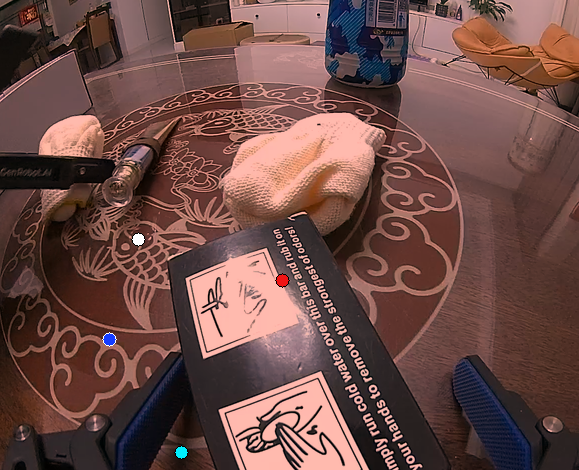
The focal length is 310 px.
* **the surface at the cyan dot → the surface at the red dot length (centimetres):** 8.2
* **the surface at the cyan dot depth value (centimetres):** 9.5
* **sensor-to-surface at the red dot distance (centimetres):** 10.7
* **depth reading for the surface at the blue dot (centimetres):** 12.9
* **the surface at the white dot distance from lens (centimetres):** 17.1
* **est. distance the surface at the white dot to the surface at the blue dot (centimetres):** 6.4
